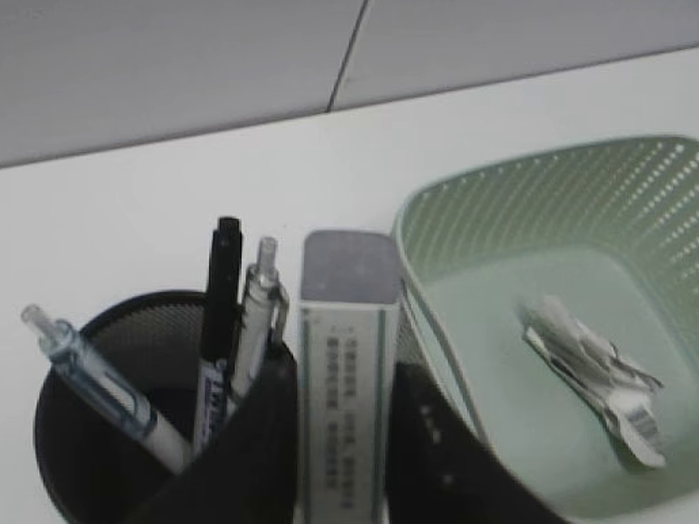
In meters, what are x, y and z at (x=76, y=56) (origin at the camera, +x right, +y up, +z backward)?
(-0.130, 0.098, -0.311)

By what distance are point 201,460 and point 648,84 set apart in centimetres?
52.1

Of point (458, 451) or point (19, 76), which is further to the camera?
point (19, 76)

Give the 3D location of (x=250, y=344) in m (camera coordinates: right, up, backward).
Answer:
(-0.033, -0.027, -0.223)

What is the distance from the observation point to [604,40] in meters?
0.499

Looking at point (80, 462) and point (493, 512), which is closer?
point (493, 512)

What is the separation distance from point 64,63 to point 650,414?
337mm

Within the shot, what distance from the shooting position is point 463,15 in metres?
0.402

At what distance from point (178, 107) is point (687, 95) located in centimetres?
38.9

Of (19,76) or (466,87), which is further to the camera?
(466,87)

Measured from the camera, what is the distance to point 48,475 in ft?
0.646

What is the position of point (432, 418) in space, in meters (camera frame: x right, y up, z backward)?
(0.012, -0.022, -0.097)

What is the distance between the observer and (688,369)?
387mm

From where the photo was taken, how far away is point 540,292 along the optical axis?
1.275 ft

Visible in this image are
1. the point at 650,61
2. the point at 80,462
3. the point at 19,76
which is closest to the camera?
the point at 80,462

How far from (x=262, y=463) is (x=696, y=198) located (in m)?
0.349

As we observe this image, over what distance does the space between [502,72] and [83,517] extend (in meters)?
0.395

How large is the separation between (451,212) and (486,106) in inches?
6.36

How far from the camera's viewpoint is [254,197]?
0.376 meters

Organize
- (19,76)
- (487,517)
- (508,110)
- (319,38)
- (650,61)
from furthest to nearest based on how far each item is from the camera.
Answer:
(650,61) > (508,110) > (319,38) > (19,76) > (487,517)

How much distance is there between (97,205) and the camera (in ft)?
1.137

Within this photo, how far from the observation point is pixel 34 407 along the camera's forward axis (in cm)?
29.4

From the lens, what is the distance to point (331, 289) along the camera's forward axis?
0.102 meters
